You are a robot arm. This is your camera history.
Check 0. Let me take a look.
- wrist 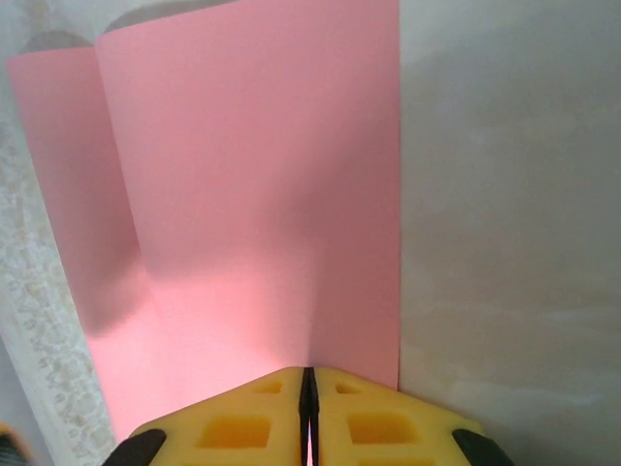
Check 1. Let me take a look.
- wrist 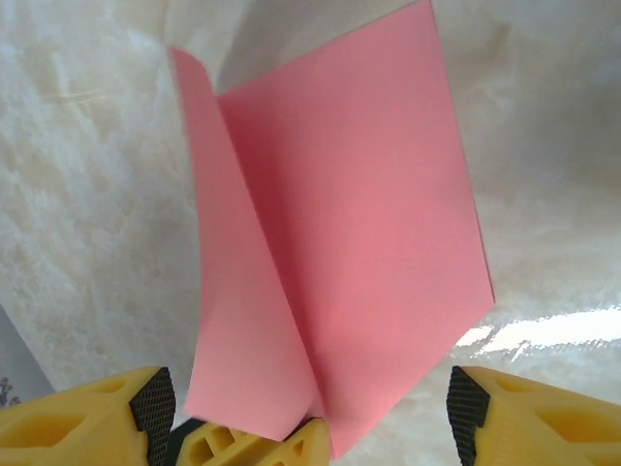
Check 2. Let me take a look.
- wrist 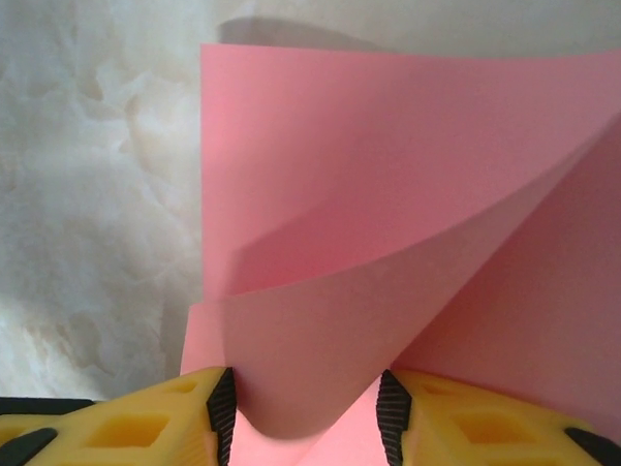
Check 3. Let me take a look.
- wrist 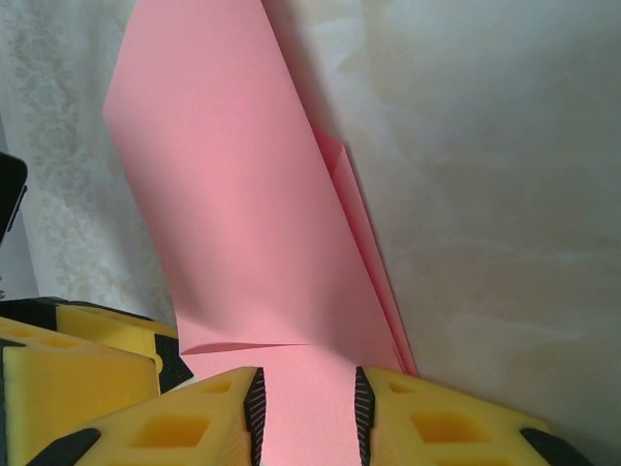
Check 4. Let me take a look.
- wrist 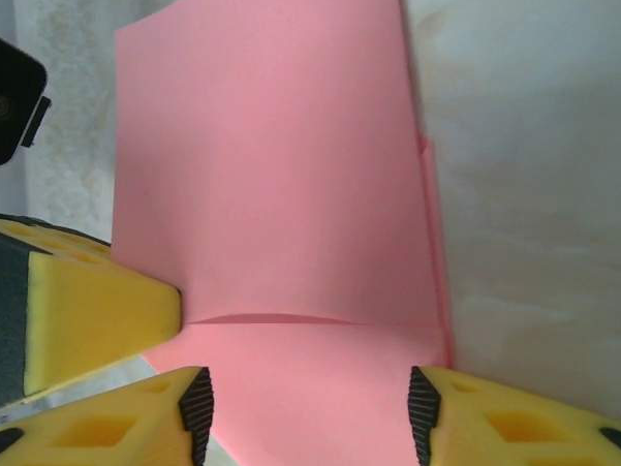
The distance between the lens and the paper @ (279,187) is 0.13 m.
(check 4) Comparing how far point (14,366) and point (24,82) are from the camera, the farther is point (24,82).
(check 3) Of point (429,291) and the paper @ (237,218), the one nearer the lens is point (429,291).
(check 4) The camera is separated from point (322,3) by 0.11 m.
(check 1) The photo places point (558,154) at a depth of 0.11 m.
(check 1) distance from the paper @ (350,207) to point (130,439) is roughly 0.11 m
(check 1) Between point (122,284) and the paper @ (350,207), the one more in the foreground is the paper @ (350,207).
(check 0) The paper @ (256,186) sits 0.09 m from the camera.
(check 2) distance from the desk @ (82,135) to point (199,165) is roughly 0.06 m
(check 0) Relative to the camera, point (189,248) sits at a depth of 0.11 m.
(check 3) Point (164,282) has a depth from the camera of 0.19 m.
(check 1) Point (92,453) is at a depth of 0.06 m.
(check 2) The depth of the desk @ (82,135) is 0.14 m.
